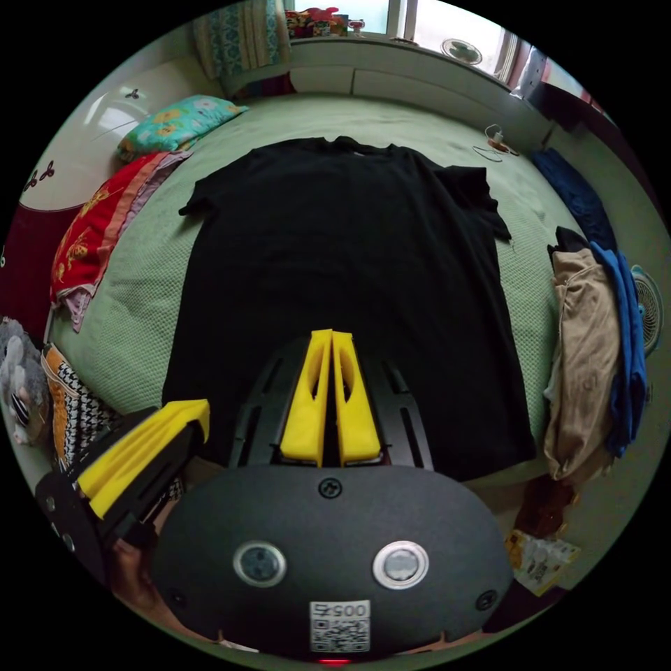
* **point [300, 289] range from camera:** 25.2 centimeters
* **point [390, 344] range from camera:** 23.8 centimeters
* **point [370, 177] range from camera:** 30.0 centimeters
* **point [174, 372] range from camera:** 23.4 centimeters
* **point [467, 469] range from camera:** 20.2 centimeters
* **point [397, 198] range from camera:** 28.8 centimeters
